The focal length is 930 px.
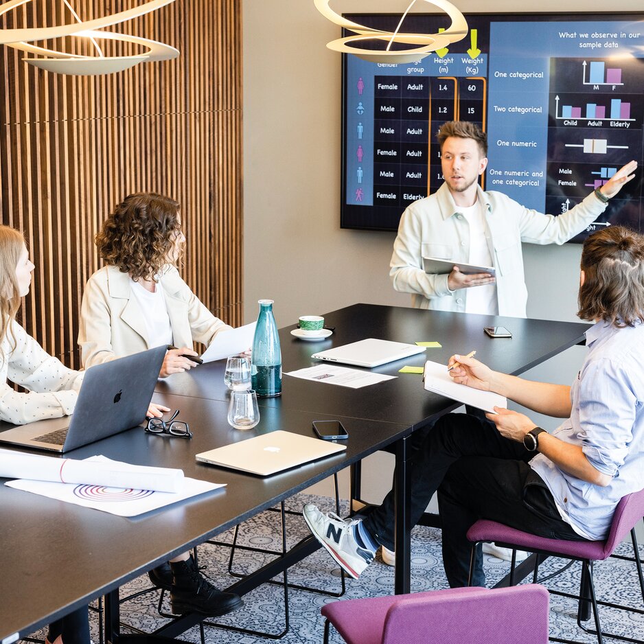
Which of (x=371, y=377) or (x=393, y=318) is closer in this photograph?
(x=371, y=377)

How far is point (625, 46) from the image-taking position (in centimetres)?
511

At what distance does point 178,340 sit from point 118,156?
5.02 ft

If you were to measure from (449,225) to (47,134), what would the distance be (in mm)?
2027

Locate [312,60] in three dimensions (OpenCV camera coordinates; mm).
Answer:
(-59, -1661, 5922)

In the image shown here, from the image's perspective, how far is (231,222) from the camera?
245 inches

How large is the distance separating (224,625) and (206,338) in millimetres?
1240

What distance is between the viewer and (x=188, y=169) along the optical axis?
5688 mm

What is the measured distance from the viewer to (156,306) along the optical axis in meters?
3.88

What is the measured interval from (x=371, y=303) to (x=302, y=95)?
1.41 meters

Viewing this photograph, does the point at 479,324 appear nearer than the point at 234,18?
Yes

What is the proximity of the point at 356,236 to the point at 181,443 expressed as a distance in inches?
142

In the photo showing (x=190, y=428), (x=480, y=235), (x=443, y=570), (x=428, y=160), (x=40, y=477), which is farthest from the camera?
(x=428, y=160)

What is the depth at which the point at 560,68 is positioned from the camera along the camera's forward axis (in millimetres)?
5270

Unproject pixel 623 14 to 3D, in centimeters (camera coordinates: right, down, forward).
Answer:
(164, -167, 508)

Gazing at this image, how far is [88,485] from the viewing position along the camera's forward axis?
7.18 ft

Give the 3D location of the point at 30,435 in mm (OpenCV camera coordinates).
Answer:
(-796, 310, 2551)

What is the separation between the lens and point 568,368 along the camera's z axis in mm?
5461

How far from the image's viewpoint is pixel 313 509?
315 cm

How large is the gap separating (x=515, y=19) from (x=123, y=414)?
3760mm

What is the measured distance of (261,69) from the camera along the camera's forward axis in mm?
6094

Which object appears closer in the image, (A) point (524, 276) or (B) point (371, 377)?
(B) point (371, 377)

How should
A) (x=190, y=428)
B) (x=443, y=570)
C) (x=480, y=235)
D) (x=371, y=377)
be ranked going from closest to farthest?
(x=190, y=428) < (x=371, y=377) < (x=443, y=570) < (x=480, y=235)
